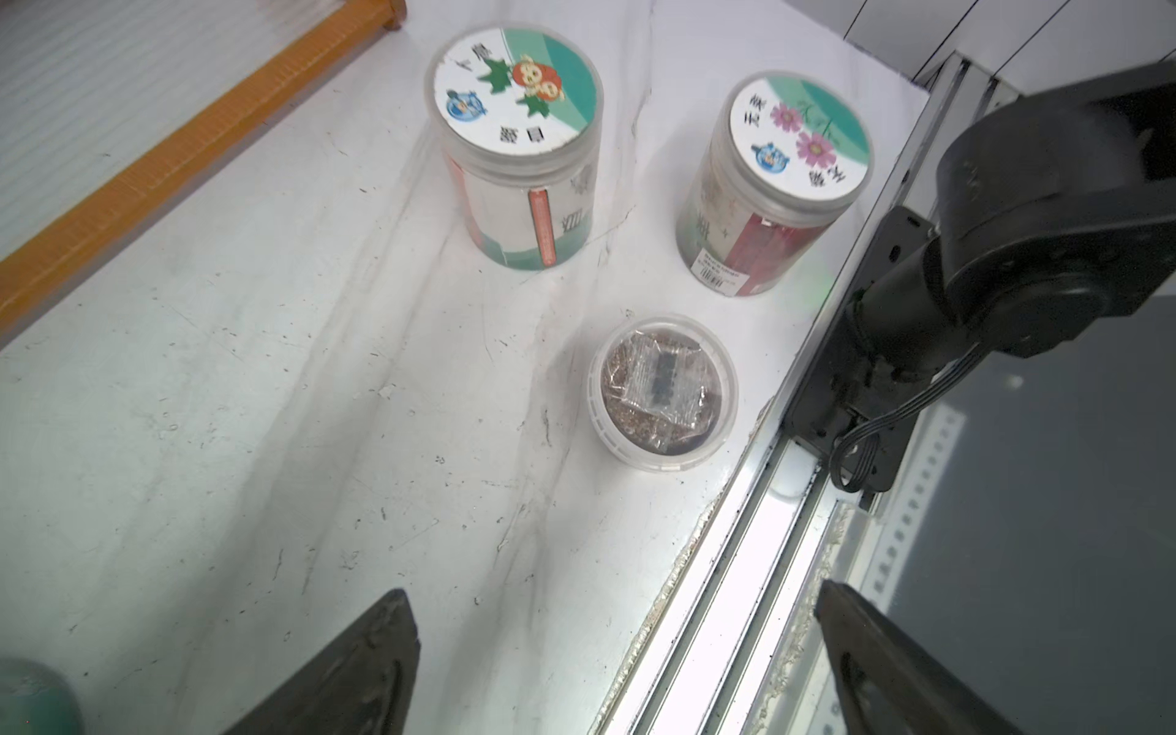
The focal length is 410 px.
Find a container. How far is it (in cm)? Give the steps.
Location: (512, 85)
Edge pixels: (450, 169), (600, 118)
Apparent size = √((600 - 450)² + (169 - 118)²) = 158 px
Actual size ≈ 7.2 cm
Distance from the camera = focal length × actual size / apparent size = 410 × 7.2 / 158 = 18.7 cm
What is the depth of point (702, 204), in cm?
23.3
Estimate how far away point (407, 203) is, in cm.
25.5
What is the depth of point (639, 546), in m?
0.221
